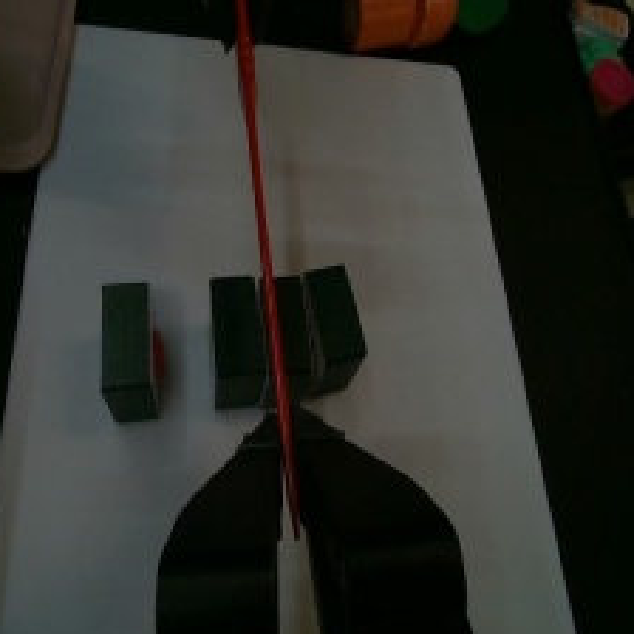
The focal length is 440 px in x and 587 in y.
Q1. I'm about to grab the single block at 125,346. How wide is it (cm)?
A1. 1.8 cm

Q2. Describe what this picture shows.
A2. A dim view from above shows a black gripper over a white board on a dark surface, with three dark green blocks grouped together, another one apart to the left, and a thin red strip running down the middle.

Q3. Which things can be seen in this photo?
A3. There are four dark green blocks, a long thin red strip, a white board, a black gripper, part of a pale tray, and some orange, green and pink items near the top edge.

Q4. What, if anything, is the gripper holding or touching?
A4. The gripper's tips are close to the grouped blocks and a thin red strip runs between its jaws, but it isn't clear that it is gripping anything.

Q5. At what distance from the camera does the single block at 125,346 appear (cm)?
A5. 17.1 cm

